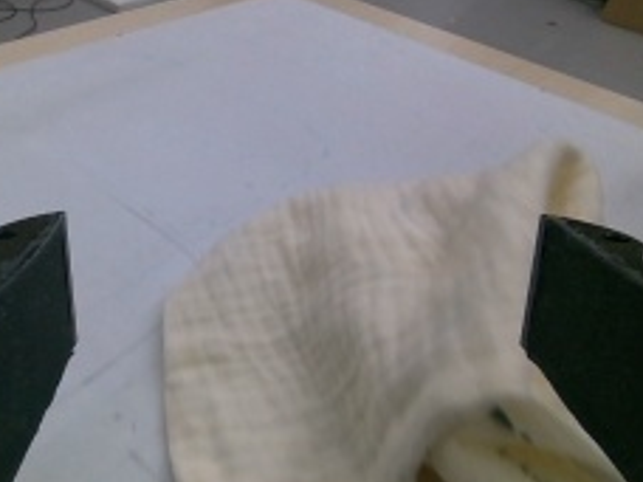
From where this photo was taken, how far away is the spot at <630, 288> in centimetres? Digits only.
8.2

From where this photo was taken, how far away is the spot at <69, 18> in centimetres? Digits only.
201.8

From where this photo was taken, how far away is the spot at <446, 452> in centimetres? Digits only.
17.9

From where this photo was taken, how far away is the spot at <444, 348> in centimetres? Digits only.
16.6

From where this photo was taken, how far away is the spot at <551, 40> in centimetres? Digits only.
259.1

From where this photo was taken, how far away is the spot at <150, 455> in centimetres? Digits only.
19.4

